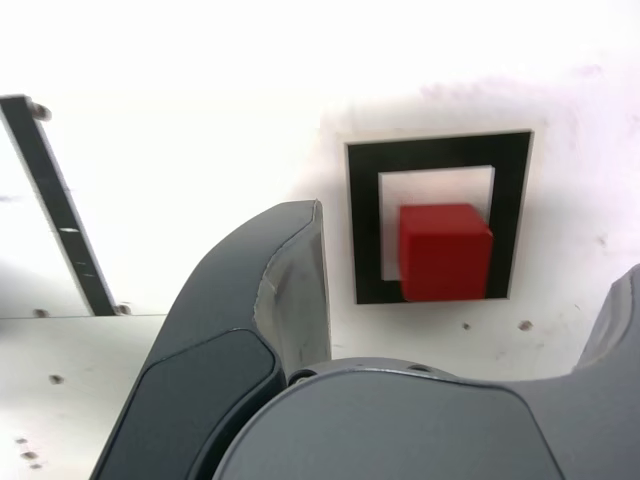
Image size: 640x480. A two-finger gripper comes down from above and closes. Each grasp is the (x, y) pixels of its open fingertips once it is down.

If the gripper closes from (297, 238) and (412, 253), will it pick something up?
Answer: No

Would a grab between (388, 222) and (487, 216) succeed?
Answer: Yes

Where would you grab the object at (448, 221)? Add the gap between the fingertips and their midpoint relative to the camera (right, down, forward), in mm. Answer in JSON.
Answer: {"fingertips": [[373, 248], [499, 236]], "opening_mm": 71, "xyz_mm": [68, 1, 224]}

